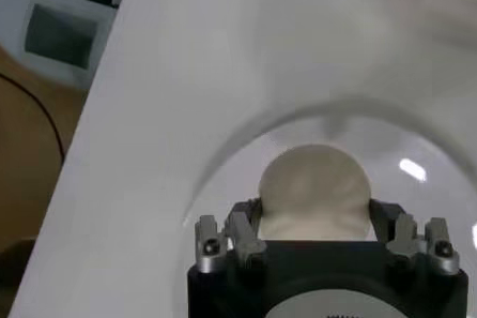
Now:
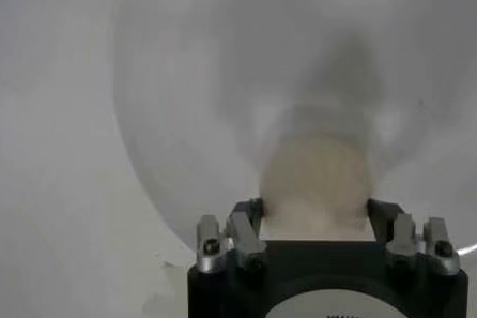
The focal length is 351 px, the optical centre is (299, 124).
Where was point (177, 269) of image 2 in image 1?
out of view
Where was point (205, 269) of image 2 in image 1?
on the gripper
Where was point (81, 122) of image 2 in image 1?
[140, 280]
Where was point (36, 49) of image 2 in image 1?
[121, 222]
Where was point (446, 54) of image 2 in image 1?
hidden
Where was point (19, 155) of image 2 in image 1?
[88, 298]
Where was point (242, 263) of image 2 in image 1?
on the gripper
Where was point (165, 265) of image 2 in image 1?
out of view
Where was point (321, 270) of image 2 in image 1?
on the gripper
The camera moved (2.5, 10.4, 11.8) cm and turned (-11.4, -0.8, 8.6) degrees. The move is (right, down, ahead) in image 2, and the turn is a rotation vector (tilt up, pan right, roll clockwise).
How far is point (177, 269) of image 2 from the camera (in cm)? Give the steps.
In image 1: out of view, so can't triangulate
Depth by eye ≈ 26.3 cm
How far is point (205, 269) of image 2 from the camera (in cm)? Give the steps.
In image 1: it moves with the camera, so can't triangulate
Depth by eye ≈ 14.4 cm
